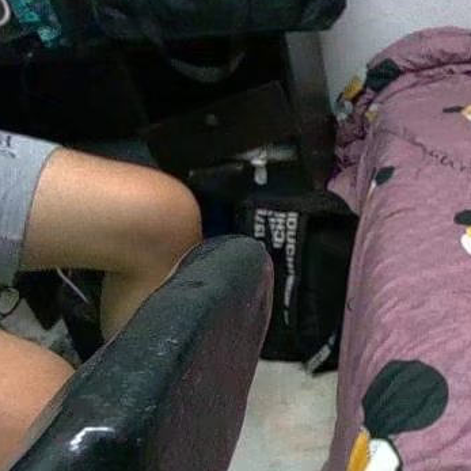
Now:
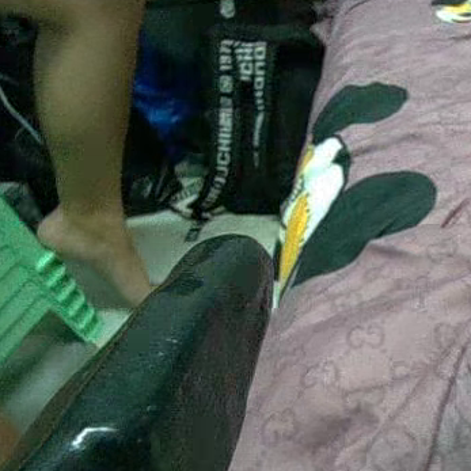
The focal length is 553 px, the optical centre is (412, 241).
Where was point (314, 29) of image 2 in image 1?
[337, 185]
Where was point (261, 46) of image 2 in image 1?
[292, 217]
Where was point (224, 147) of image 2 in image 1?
hidden
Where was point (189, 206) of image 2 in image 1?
hidden
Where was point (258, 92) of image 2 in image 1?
[289, 258]
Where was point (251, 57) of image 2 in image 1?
[283, 226]
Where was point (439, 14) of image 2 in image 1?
[463, 241]
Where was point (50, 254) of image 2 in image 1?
hidden
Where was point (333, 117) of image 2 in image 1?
[382, 404]
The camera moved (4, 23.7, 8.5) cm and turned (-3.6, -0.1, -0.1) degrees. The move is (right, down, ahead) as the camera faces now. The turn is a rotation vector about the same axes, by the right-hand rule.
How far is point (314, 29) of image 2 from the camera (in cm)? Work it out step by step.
Same point in image 1: (337, 185)
Lens distortion: small
Corrected for the turn = (337, 185) rotated by (3.6, 0.1, 0.1) degrees = (337, 150)
Disparity in y = 150 - 29 = 121 px
Pixels from centre = 150 - 241 = -91 px
Depth = (focal length · move down - pixels from centre · move ahead) / disparity = (553 · 23.7 - (-91) · 8.5) / 121 = (13106.1 - (-773.5)) / 121 = 13879.6 / 121 = 114.7 cm
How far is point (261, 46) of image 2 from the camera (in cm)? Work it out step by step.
Same point in image 1: (292, 217)
Lens distortion: small
Corrected for the turn = (292, 217) rotated by (3.6, 0.1, 0.1) degrees = (293, 182)
Disparity in y = 182 - 46 = 136 px
Pixels from centre = 182 - 241 = -59 px
Depth = (focal length · move down - pixels from centre · move ahead) / disparity = (553 · 23.7 - (-59) · 8.5) / 136 = (13106.1 - (-501.5)) / 136 = 13607.6 / 136 = 100.1 cm
